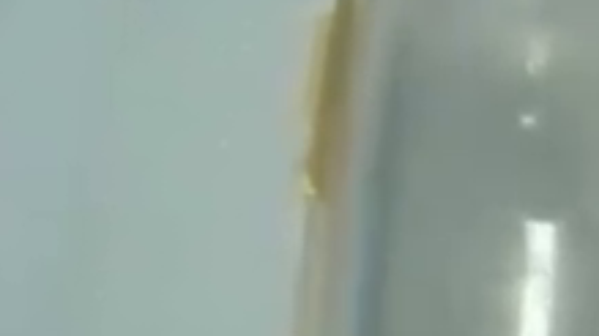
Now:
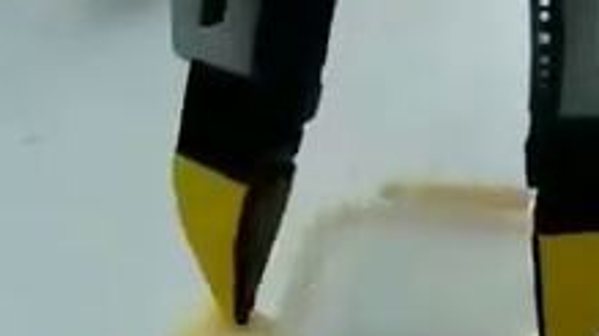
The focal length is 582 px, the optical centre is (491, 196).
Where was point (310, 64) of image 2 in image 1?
out of view
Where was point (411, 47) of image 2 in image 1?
out of view
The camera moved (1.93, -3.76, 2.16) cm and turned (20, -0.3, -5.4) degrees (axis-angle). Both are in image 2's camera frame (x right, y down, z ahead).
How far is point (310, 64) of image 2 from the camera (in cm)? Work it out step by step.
Match in image 1: out of view, so can't triangulate
Depth ≈ 11.5 cm
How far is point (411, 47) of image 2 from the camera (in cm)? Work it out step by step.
Match in image 1: out of view, so can't triangulate
Depth ≈ 39.5 cm
